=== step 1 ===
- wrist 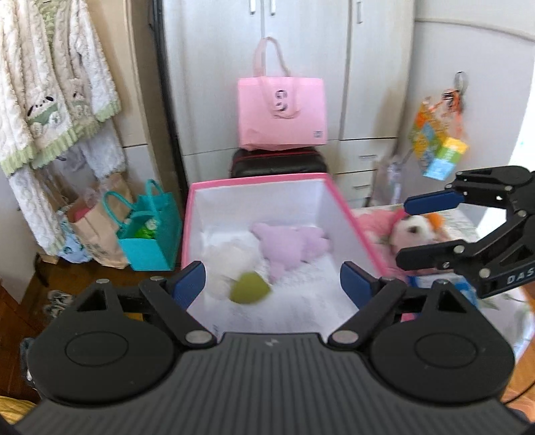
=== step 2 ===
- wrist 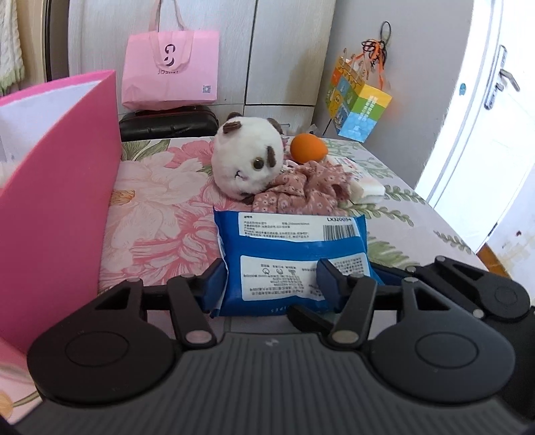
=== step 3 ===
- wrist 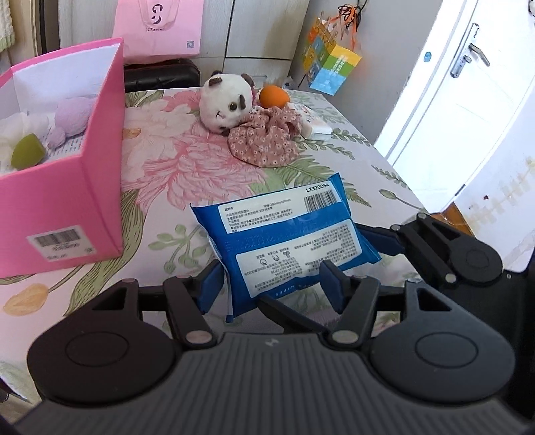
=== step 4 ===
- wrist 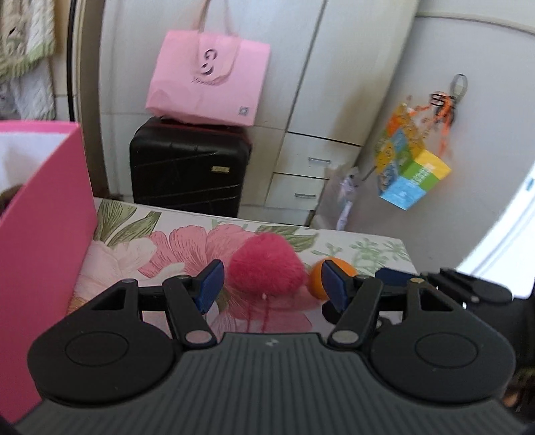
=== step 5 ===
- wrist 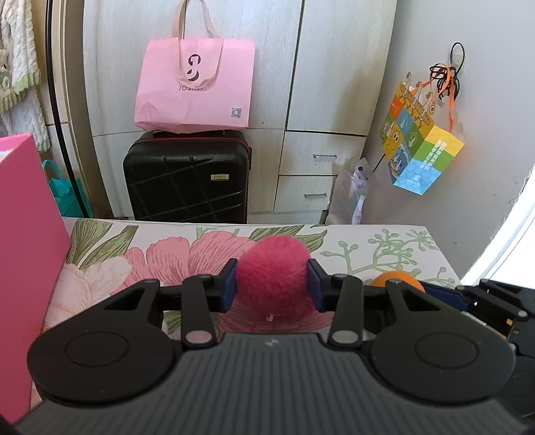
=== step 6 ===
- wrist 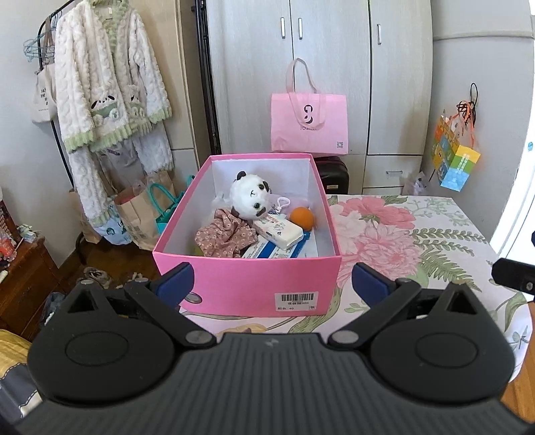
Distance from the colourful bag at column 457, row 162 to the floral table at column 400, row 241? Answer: About 58.5 centimeters.
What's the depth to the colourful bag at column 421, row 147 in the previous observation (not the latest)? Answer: About 48.2 centimeters.
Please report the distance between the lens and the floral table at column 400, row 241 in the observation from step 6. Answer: About 40.9 centimeters.
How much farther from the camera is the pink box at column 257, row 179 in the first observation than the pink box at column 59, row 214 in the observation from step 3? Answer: 24.9 centimeters.
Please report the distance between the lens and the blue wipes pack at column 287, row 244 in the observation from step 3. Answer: About 16.7 centimeters.
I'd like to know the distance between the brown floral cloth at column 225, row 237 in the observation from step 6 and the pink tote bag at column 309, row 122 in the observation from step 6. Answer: About 74.9 centimeters.
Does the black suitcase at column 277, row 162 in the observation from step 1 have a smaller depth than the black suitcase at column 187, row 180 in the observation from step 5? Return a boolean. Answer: False
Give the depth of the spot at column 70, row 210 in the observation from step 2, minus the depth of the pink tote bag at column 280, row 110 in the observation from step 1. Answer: -73.0 centimeters.
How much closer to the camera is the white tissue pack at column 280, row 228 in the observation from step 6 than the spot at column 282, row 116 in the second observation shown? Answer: 68.1 centimeters.
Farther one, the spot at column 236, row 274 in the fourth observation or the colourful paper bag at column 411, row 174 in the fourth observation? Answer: The colourful paper bag at column 411, row 174 in the fourth observation.
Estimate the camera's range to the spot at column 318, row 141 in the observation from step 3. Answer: About 35.6 centimeters.
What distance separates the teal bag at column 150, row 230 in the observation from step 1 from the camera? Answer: About 90.4 centimeters.
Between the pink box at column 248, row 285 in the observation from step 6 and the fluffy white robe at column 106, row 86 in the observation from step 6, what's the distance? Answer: About 90.8 centimeters.
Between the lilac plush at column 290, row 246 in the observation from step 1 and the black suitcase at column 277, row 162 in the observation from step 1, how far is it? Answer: About 56.4 centimeters.
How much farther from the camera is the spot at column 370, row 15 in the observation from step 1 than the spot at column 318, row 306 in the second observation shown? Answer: 59.3 centimeters.
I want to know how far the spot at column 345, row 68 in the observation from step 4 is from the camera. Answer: About 74.9 centimeters.
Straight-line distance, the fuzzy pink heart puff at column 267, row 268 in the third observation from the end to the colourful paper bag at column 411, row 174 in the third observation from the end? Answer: About 52.8 centimeters.
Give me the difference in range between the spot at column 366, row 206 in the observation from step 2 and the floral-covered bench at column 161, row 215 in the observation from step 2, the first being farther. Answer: About 5.7 centimeters.
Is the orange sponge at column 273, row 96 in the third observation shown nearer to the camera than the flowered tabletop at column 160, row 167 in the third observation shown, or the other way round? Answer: The flowered tabletop.
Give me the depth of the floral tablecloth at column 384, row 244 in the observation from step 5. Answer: About 23.7 centimeters.
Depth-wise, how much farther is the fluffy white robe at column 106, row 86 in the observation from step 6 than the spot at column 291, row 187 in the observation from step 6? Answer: About 19.8 centimeters.
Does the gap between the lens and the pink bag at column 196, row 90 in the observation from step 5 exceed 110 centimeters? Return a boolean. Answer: False
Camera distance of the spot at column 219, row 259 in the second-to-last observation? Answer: About 19.6 centimeters.
